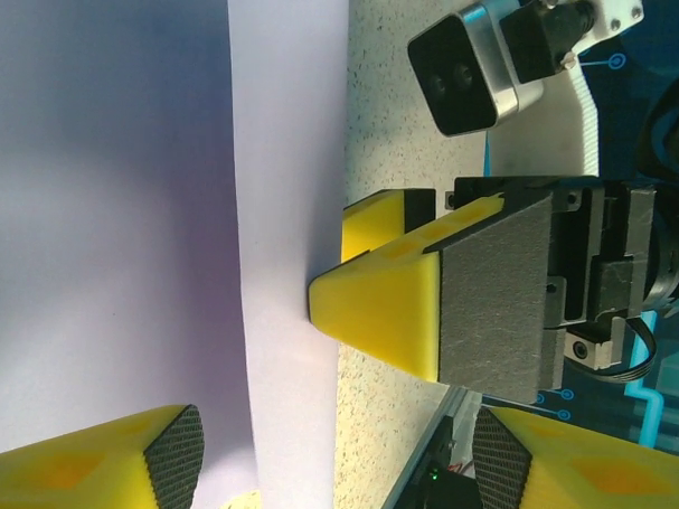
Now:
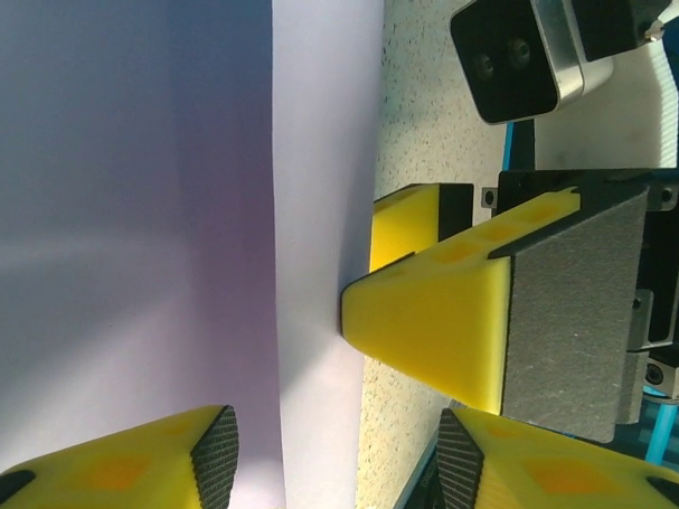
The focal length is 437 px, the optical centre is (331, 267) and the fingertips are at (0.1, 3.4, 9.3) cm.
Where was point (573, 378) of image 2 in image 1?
[498, 350]
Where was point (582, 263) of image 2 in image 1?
[499, 255]
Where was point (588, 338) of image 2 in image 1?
[509, 317]
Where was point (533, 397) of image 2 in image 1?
[464, 366]
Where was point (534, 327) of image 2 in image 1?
[461, 308]
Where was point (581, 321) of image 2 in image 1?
[501, 303]
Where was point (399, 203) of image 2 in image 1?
[368, 207]
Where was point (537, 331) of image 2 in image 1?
[464, 312]
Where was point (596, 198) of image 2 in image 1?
[514, 202]
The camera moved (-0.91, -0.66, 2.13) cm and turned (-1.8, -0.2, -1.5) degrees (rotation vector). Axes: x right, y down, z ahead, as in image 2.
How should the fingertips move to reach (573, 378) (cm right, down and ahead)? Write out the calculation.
Match in image 1: (498, 350)
Lens distortion: small
Without the rotation = (498, 350) rotated by (1.8, 0.2, 1.5) degrees = (497, 340)
Parallax in x = 497 - 573 = -76 px
Pixels from centre = 497 - 331 = 166 px
Depth = (focal length · move right - pixels from centre · move ahead) / parallax = (437 · (-0.91) - 166 · 2.13) / (-76) = (-397.67 - 353.58) / (-76) = -751.25 / (-76) = 9.9 cm
Right of the camera = (x - centre x) · depth / focal length = (573 - 331) · 9.9 / 437 = 5.5 cm
Down from the camera = (y - centre y) · depth / focal length = (378 - 267) · 9.9 / 437 = 2.5 cm
Offset = (right, down, depth) - fingertips = (5.5, 2.5, 9.9) - (0.1, 3.4, 9.3) = (5.4, -0.9, 0.6) cm
If I closed now, would that point be between the fingertips? no
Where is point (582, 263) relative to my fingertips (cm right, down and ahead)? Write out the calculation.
Match in image 1: (499, 255)
Lens distortion: small
Without the rotation = (499, 255) rotated by (1.8, 0.2, 1.5) degrees = (501, 246)
Parallax in x = 501 - 582 = -81 px
Pixels from centre = 501 - 331 = 170 px
Depth = (focal length · move right - pixels from centre · move ahead) / parallax = (437 · (-0.91) - 170 · 2.13) / (-81) = (-397.67 - 362.1) / (-81) = -759.77 / (-81) = 9.4 cm
Right of the camera = (x - centre x) · depth / focal length = (582 - 331) · 9.4 / 437 = 5.4 cm
Down from the camera = (y - centre y) · depth / focal length = (263 - 267) · 9.4 / 437 = -0.1 cm
Offset = (right, down, depth) - fingertips = (5.4, -0.1, 9.4) - (0.1, 3.4, 9.3) = (5.3, -3.5, 0.1) cm
If I closed now, would that point be between the fingertips? no
